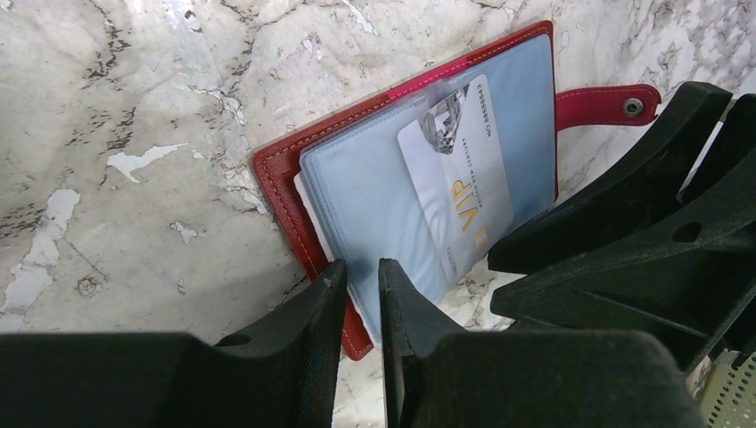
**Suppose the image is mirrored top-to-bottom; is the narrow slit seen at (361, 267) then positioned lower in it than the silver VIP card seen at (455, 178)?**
No

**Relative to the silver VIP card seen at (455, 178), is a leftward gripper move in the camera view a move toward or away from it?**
Away from

